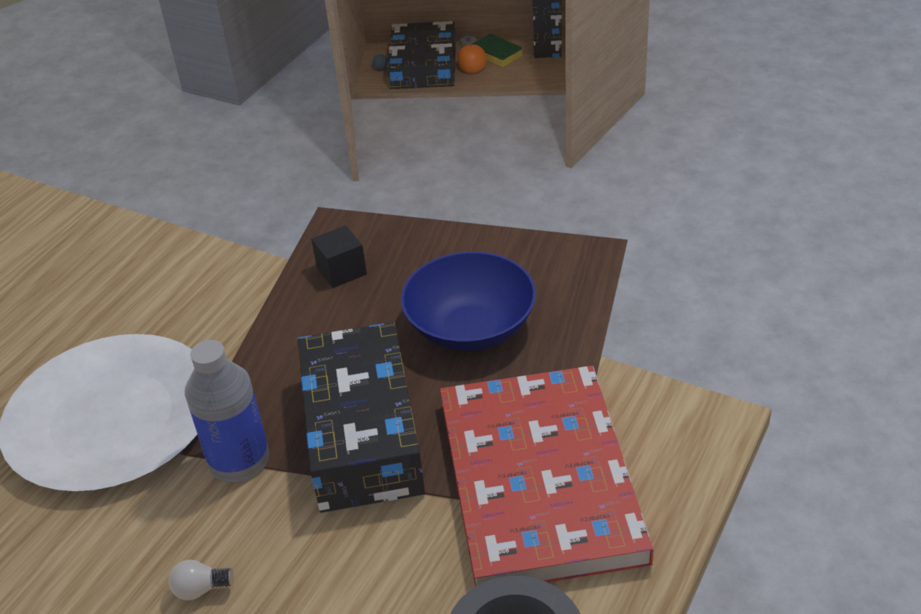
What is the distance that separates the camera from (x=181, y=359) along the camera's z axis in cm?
121.5

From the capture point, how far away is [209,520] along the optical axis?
3.521ft

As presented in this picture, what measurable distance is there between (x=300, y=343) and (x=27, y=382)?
299mm

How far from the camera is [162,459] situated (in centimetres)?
110.8

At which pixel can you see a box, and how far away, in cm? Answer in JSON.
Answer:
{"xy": [358, 418], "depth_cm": 107.2}

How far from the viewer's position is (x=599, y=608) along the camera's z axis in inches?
38.44

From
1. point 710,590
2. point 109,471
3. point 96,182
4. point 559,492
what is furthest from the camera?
point 96,182

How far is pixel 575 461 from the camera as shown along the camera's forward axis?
1.064 metres

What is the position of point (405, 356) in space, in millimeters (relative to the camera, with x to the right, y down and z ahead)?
(-58, 53, 1216)

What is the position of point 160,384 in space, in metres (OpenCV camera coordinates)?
(-0.315, 0.081, 1.204)

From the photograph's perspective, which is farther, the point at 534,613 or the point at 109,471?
the point at 109,471

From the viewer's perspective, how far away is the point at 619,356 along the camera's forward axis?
2.081 meters

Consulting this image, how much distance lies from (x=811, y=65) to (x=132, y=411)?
210.9 centimetres

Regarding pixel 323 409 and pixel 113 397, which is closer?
pixel 323 409

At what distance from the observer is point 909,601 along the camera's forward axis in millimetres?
1668

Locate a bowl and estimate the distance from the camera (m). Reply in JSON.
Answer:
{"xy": [468, 300], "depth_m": 1.270}

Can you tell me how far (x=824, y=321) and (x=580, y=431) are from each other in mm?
1168

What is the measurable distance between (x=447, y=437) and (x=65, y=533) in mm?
371

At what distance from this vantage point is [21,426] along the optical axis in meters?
1.159
